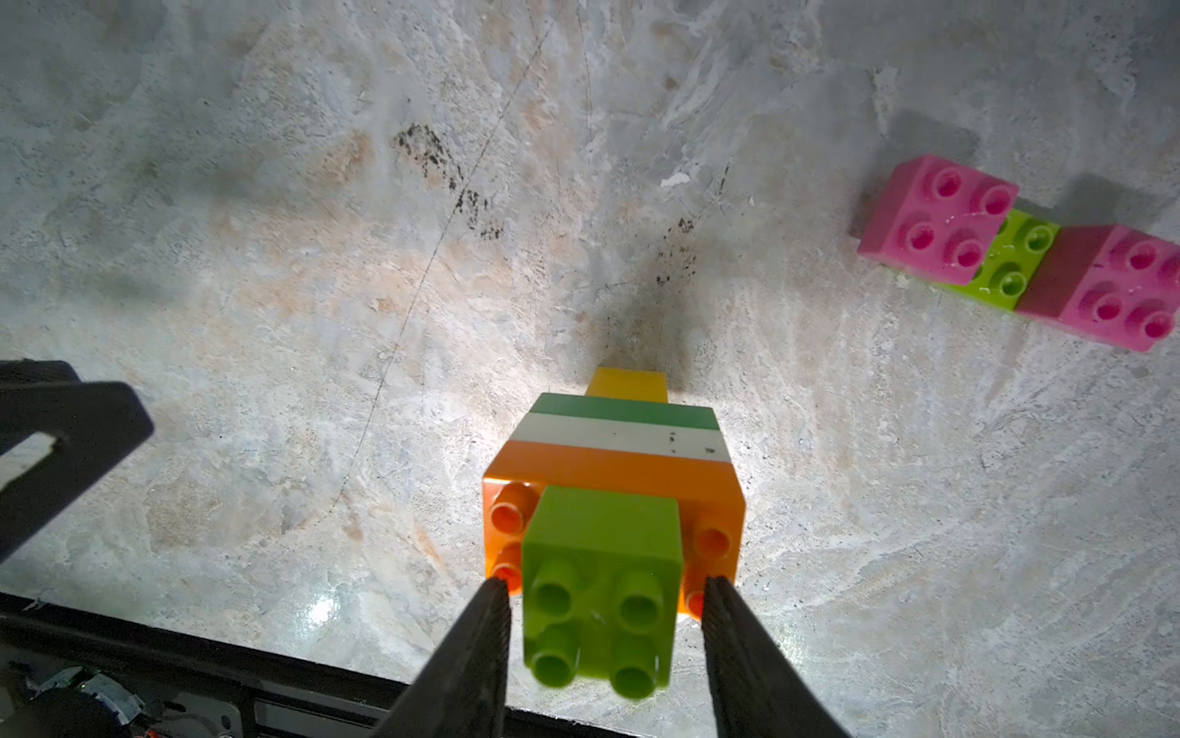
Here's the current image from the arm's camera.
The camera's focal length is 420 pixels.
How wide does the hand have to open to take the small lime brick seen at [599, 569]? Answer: about 30 millimeters
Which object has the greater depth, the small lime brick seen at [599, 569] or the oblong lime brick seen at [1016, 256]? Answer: the oblong lime brick
